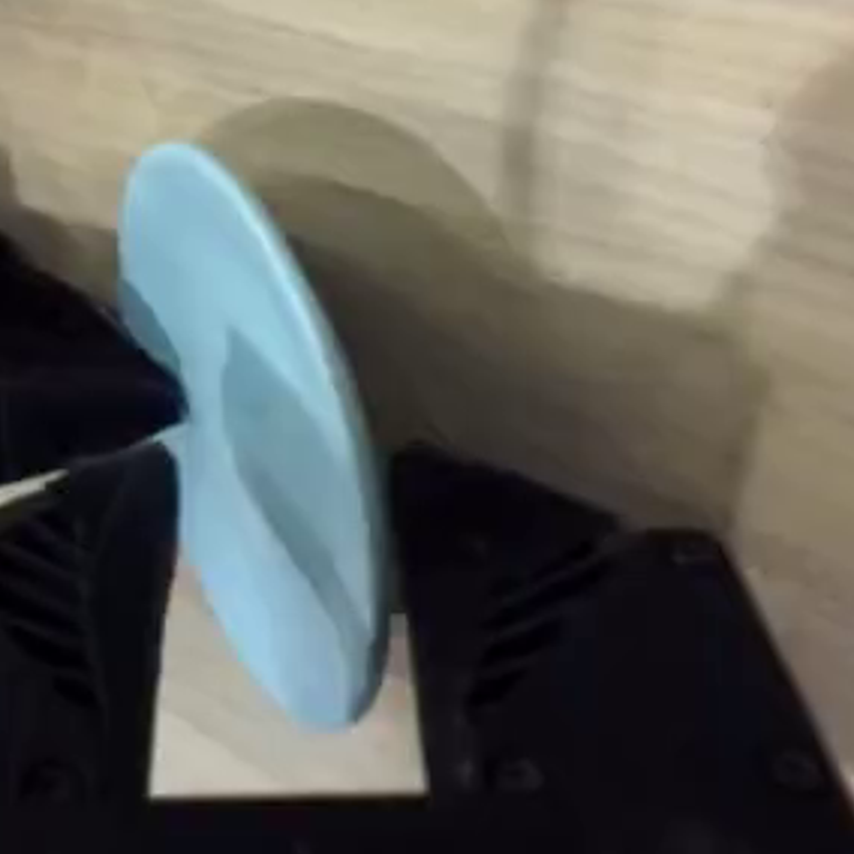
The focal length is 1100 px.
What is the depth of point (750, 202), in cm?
16.7
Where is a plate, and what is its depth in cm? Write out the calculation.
Position in the image: (266, 455)
Endpoints: (184, 144), (341, 725)
Size in the image = √((341 − 184)² + (725 − 144)²) = 602 px
Real size ≈ 10.6 cm
Distance = focal length × real size ÷ size in the image = 1100 × 10.6 ÷ 602 = 19.4 cm
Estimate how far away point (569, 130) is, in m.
0.18
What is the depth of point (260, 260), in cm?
17.5
